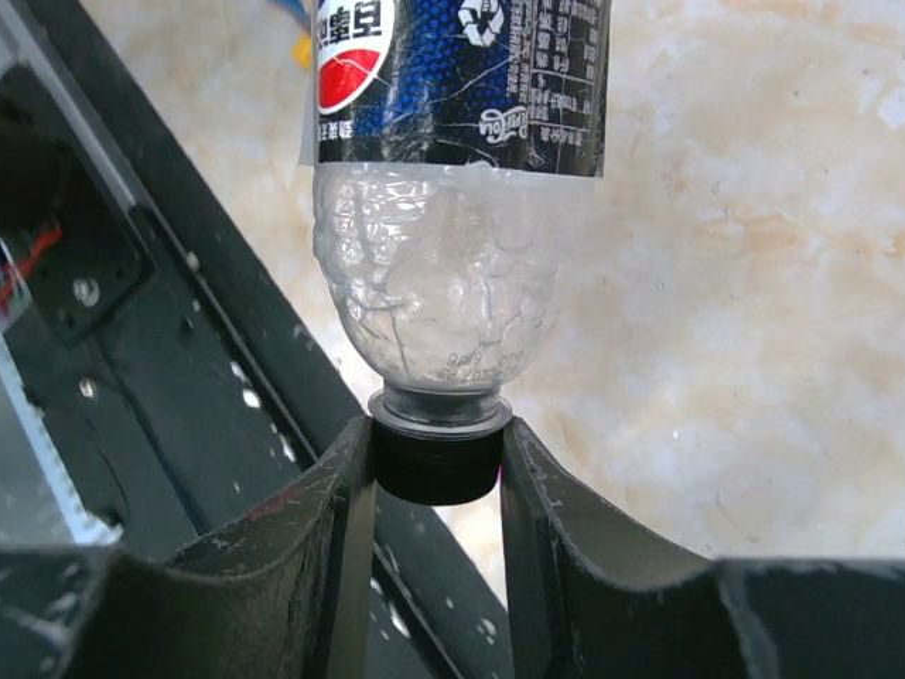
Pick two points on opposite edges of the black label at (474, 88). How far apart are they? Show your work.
True size ≈ 5.2 cm
Opposite edges: (317, 88), (605, 88)
Apparent size = 605 − 317 = 288 px
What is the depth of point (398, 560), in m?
0.068
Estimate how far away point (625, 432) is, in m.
0.245
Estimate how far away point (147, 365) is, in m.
0.322
